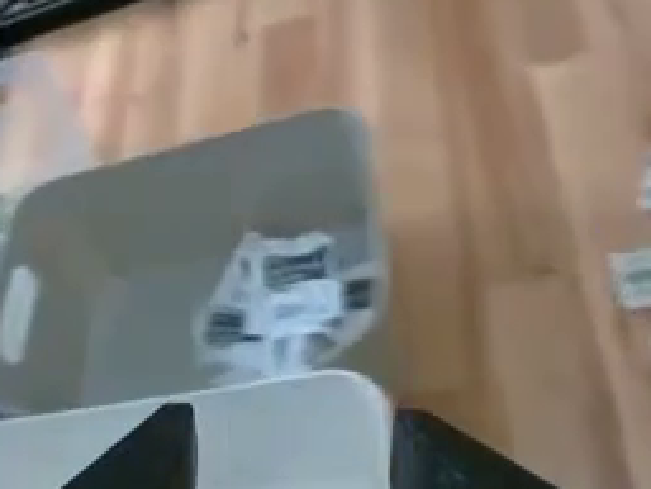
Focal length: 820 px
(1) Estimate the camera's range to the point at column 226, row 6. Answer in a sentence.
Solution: I'd say 62.8 cm.
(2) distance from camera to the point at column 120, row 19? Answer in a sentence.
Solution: It's roughly 67.0 cm from the lens.
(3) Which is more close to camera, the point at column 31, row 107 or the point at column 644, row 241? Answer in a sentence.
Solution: The point at column 644, row 241 is closest.
